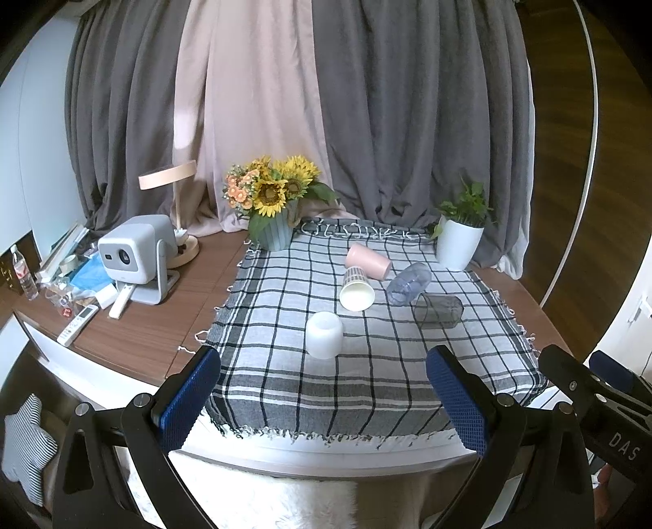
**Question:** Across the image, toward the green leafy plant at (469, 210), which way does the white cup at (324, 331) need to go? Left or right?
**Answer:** right

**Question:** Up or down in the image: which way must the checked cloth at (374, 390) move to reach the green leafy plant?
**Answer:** up

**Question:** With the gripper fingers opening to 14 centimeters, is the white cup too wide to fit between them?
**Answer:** no

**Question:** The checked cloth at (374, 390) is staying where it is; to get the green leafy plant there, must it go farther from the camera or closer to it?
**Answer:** closer

